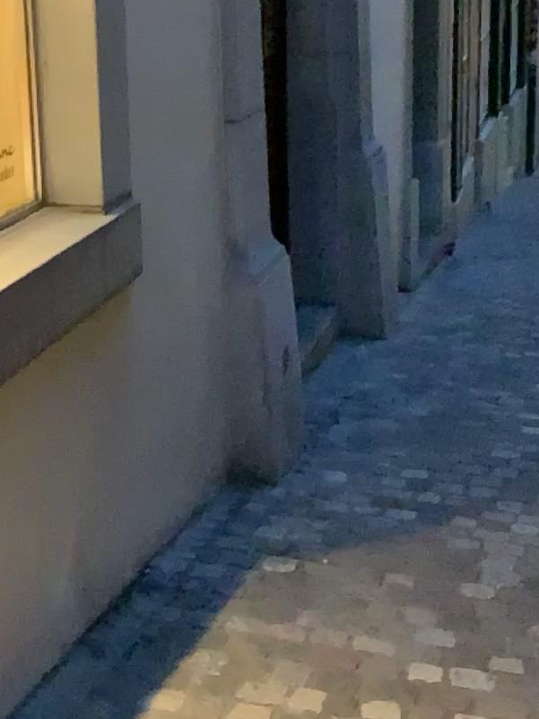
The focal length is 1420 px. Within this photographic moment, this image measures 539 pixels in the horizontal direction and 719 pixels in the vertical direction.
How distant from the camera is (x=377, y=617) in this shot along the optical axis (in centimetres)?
340

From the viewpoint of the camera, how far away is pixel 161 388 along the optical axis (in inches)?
143

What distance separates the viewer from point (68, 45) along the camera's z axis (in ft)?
9.92

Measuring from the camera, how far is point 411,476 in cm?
451

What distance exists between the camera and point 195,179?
12.5 ft

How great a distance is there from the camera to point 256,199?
445 cm

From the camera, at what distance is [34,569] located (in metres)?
2.93

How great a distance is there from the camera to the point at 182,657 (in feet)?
10.2
